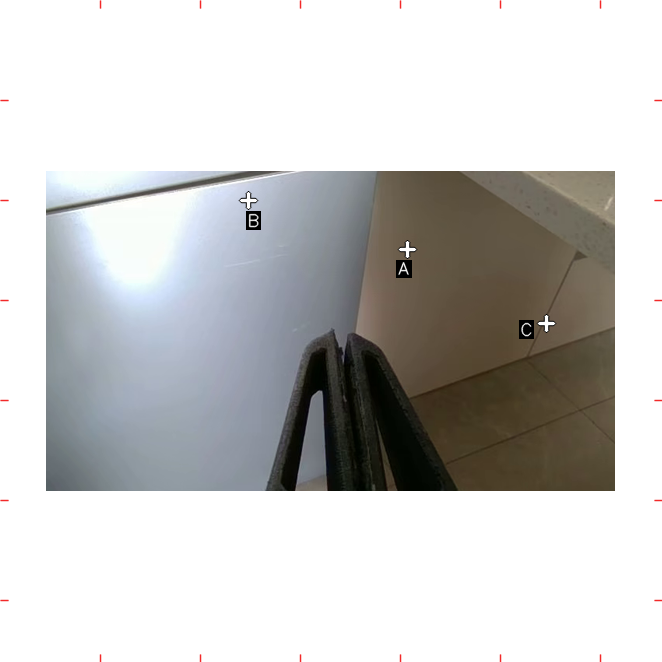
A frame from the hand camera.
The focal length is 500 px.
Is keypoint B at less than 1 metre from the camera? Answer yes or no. Yes.
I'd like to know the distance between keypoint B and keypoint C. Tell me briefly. About 0.94 metres.
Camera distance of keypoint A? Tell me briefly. 0.94 metres from the camera.
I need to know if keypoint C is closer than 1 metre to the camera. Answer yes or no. No.
